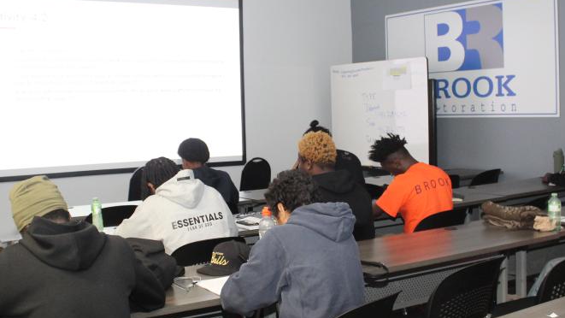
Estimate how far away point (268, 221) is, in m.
3.350
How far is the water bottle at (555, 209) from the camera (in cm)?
405.1
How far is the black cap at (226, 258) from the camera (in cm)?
305.7
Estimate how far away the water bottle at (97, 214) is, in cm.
394.7
